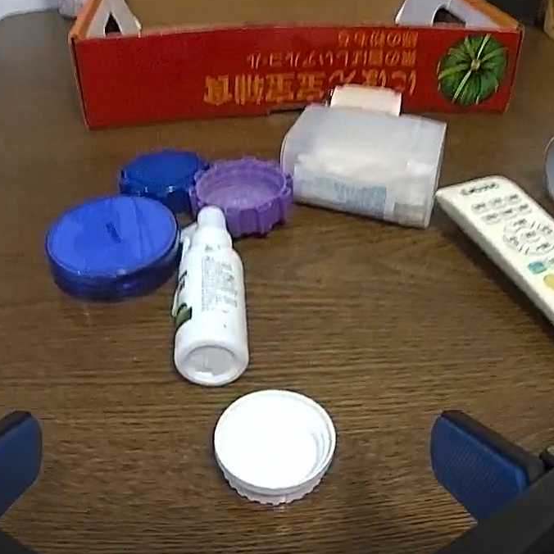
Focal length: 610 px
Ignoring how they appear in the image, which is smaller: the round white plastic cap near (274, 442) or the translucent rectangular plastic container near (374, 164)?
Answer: the round white plastic cap
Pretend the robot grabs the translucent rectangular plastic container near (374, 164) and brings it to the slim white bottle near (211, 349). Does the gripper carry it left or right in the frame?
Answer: left
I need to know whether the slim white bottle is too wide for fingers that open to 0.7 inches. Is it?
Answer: yep
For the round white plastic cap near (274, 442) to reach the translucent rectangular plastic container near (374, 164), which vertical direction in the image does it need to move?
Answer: up
